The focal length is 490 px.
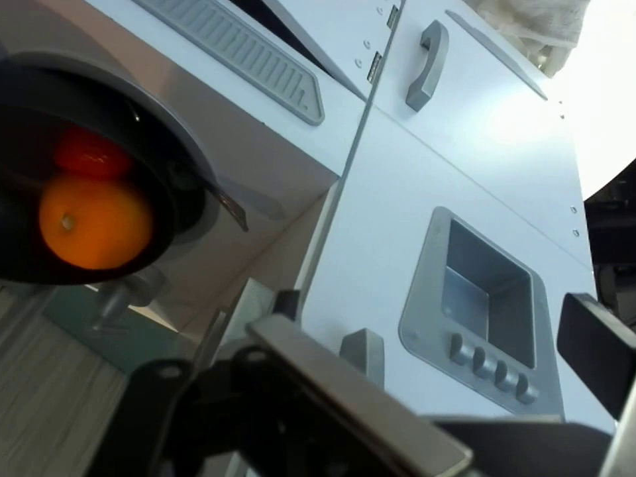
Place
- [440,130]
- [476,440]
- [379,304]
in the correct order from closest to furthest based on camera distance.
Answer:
[476,440]
[379,304]
[440,130]

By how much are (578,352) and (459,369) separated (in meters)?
0.128

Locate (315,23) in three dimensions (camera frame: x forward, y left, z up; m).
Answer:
(0.348, 0.001, 0.153)

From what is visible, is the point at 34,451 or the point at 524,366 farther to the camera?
the point at 34,451

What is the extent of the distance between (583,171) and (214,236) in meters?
0.625

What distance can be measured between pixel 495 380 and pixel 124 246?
10.06 inches

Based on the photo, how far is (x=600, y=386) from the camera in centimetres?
13.6

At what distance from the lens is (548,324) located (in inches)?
13.48

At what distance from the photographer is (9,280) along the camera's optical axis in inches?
14.11

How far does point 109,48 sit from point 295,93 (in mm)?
107

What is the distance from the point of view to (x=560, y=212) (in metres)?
0.447

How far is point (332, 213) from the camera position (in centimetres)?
28.6

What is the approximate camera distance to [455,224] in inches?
13.51

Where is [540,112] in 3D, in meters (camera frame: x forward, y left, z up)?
(0.538, -0.251, 0.142)

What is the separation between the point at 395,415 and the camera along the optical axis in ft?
0.274

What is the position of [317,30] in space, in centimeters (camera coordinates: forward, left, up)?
(34.5, 0.0, 14.7)

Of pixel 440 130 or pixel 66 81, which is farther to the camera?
pixel 440 130

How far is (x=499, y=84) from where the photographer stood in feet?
1.674

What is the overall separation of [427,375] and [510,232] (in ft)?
0.565

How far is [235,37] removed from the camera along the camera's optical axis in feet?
1.000

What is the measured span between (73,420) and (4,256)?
143.2 centimetres

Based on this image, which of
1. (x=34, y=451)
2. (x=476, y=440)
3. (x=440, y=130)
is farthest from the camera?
(x=34, y=451)

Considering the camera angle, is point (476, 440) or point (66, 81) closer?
point (476, 440)
